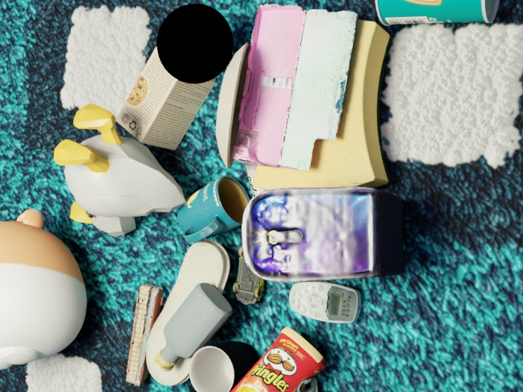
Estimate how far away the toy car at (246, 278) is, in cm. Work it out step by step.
Opposite edges: (242, 247), (252, 304)
Actual size: about 9.4 cm
Apparent size = sqrt((252 - 242)^2 + (304 - 247)^2) = 58 px
Focal length: about 680 px
Depth = focal length * actual size / apparent size = 680 * 9.4 / 58 = 110.2 cm
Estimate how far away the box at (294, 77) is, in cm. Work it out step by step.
Opposite edges: (298, 6), (272, 166)
Actual size: about 23.3 cm
Apparent size = sqrt((298 - 272)^2 + (166 - 6)^2) = 162 px
Depth = focal length * actual size / apparent size = 680 * 23.3 / 162 = 97.8 cm
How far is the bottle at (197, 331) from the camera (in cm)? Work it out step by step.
Opposite edges: (220, 291), (157, 364)
Actual size: about 15.5 cm
Apparent size = sqrt((220 - 157)^2 + (364 - 291)^2) = 96 px
Depth = focal length * actual size / apparent size = 680 * 15.5 / 96 = 109.8 cm
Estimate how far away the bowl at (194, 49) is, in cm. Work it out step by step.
Opposite edges: (194, 4), (194, 83)
Actual size: about 12.1 cm
Apparent size = 83 - 4 = 79 px
Depth = focal length * actual size / apparent size = 680 * 12.1 / 79 = 104.2 cm
